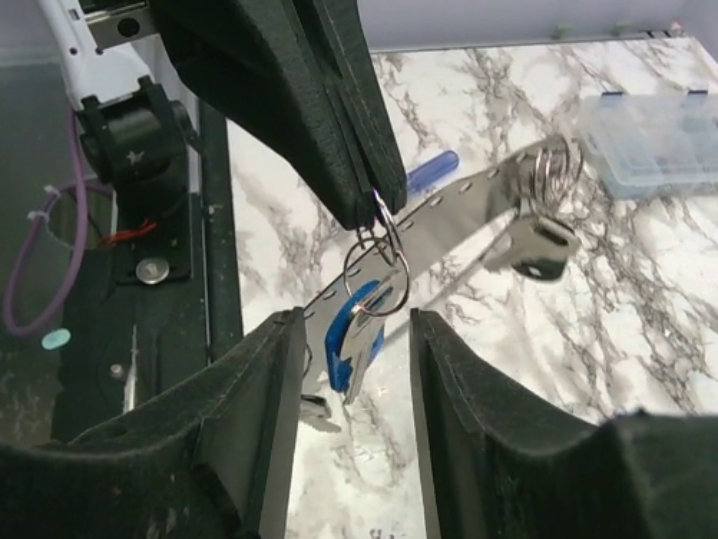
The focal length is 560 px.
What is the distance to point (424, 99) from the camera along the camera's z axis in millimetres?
707

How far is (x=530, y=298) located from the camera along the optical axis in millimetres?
548

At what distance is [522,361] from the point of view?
511mm

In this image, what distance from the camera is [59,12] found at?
1.366 ft

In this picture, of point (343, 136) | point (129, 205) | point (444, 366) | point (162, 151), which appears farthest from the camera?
point (129, 205)

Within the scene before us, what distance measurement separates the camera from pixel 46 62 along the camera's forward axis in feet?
2.324

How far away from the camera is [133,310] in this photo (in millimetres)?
521

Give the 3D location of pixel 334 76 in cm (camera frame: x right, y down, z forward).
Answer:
(-0.5, -4.3, 12.4)

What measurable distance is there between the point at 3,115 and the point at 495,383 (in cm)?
73.6

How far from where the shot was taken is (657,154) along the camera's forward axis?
624mm

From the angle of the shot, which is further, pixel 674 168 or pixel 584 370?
pixel 674 168

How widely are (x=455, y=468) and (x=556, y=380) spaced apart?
0.469 m

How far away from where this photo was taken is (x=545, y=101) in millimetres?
717

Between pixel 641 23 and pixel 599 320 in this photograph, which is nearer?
pixel 599 320

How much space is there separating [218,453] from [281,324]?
0.059 m

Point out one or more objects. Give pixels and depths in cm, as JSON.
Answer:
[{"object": "desk", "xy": [717, 334], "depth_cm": 53.6}, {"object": "blue-headed key", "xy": [346, 340], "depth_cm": 15.7}]

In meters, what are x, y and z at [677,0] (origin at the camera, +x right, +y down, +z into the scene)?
(0.496, -0.419, 0.838)

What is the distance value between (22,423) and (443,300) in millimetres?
374
